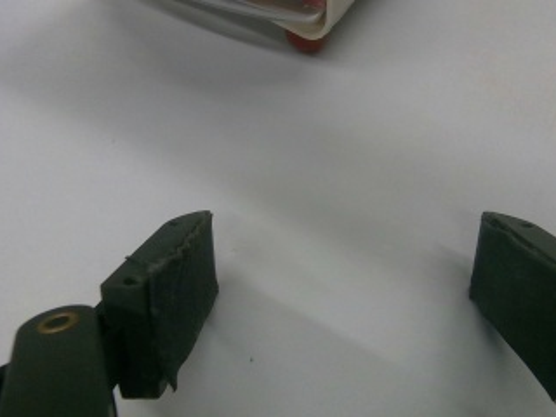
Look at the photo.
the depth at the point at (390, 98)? 13.6 cm
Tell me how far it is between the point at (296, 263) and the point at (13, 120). 11.6 cm
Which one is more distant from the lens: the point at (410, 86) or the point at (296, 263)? the point at (410, 86)
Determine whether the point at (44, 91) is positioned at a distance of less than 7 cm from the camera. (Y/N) N
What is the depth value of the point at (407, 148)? 12.4 cm
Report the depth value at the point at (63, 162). 13.2 cm
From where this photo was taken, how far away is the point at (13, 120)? 14.3 cm
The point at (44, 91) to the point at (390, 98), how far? 13.0 cm
